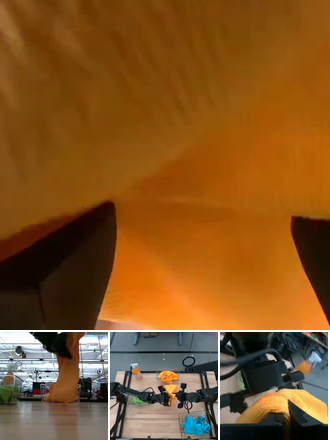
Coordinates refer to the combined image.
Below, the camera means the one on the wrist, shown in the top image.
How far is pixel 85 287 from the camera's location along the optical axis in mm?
80

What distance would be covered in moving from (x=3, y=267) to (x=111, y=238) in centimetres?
3.6

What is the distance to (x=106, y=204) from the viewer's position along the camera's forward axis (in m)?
0.10

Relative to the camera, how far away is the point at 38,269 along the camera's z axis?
0.07 metres

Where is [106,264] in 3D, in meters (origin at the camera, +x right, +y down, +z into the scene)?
(-0.017, 0.029, 0.095)

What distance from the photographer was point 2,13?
58 mm

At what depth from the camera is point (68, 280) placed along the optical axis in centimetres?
7.1

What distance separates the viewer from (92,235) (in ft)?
0.27

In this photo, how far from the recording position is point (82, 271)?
3.07 inches

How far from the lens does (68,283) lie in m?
0.07

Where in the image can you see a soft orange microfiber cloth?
[182,113]

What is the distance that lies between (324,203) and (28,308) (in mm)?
76

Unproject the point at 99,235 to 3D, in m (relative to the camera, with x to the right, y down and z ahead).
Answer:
(-0.018, 0.019, 0.088)
